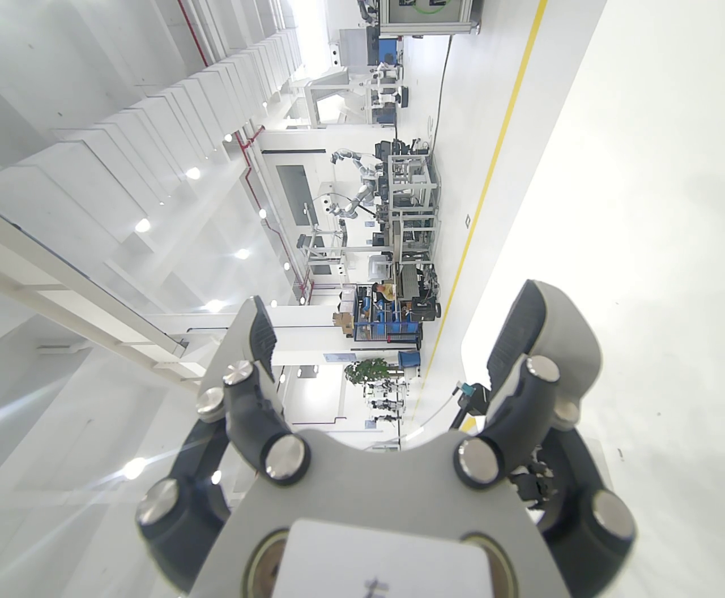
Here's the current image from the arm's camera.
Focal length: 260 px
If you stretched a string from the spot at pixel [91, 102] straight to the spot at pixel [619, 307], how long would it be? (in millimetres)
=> The spot at pixel [91, 102] and the spot at pixel [619, 307] are 5600 mm apart.
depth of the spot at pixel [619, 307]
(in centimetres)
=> The camera sees the spot at pixel [619, 307] at a depth of 27.8 cm.
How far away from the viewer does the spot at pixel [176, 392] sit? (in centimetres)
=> In camera coordinates, the spot at pixel [176, 392] has a depth of 516.9 cm.
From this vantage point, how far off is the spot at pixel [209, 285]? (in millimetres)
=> Along the camera's viewing axis, the spot at pixel [209, 285] is 5301 mm out.
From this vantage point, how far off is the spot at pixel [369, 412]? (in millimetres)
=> The camera is separated from the spot at pixel [369, 412] by 6964 mm.
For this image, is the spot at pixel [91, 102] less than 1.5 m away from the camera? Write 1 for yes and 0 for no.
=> 0
